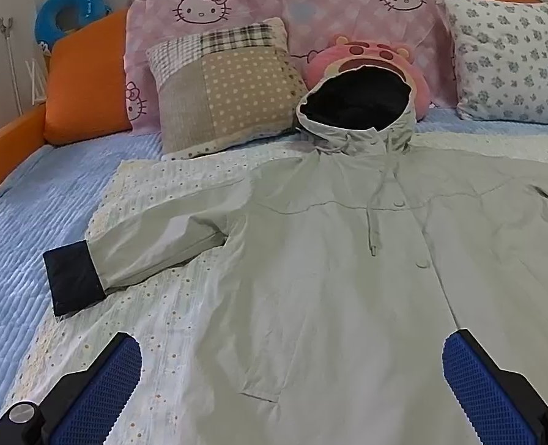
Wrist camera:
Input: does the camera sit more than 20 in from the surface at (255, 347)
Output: No
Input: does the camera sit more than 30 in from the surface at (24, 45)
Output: Yes
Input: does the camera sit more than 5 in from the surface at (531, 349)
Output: Yes
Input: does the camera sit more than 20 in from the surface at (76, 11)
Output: Yes
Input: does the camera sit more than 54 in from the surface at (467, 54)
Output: No
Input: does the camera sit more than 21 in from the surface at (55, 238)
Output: Yes
